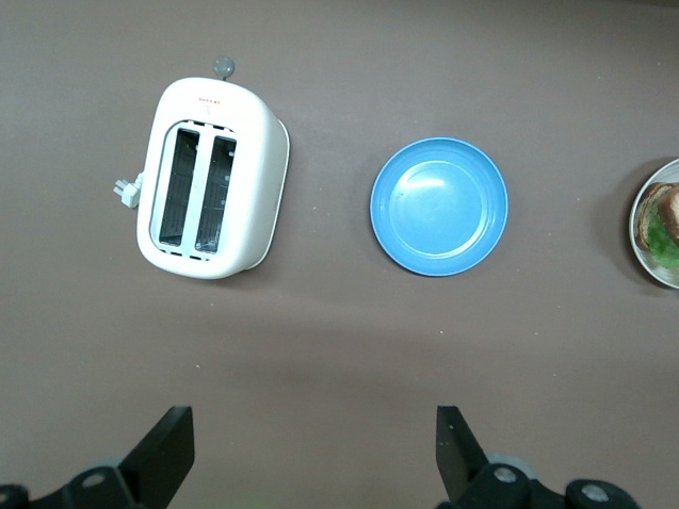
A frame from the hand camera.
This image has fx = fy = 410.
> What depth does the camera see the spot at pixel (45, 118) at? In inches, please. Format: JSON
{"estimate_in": 24.0}
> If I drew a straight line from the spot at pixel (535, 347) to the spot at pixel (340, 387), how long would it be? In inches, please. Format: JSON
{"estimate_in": 12.1}
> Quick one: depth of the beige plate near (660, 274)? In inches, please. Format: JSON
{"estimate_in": 23.6}
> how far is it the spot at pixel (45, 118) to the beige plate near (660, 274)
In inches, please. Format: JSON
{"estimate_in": 36.8}
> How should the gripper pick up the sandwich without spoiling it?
Grip it gently from the sides so the bread isn't crushed and the filling stays in.
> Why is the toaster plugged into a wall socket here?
It isn't; its plug is loose.
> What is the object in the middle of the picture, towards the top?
It is an empty blue plate.
